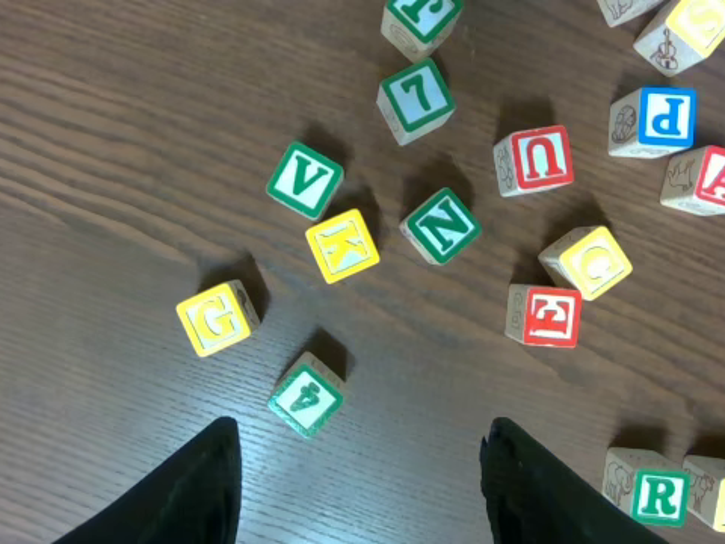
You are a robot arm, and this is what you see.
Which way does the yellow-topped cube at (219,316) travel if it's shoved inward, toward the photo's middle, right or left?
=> Right.
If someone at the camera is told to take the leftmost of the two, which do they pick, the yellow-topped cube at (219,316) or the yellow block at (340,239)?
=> The yellow-topped cube.
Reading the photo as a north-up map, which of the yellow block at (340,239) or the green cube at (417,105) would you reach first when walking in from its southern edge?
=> The yellow block.
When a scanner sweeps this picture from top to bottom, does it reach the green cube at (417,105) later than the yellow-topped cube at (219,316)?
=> No.
